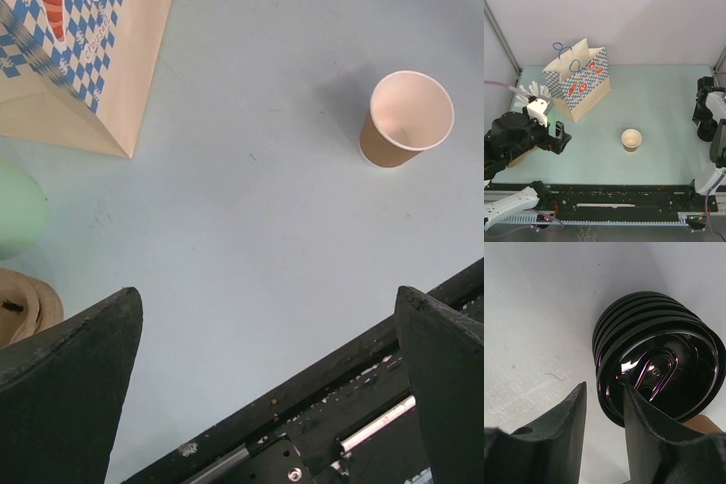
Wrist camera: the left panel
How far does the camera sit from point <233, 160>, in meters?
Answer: 0.510 meters
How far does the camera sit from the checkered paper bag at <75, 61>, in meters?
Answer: 0.361 meters
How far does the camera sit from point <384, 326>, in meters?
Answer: 0.476 meters
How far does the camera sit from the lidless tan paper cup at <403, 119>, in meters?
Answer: 0.497 meters
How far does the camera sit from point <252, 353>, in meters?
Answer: 0.468 meters
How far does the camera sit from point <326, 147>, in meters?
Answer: 0.515 meters
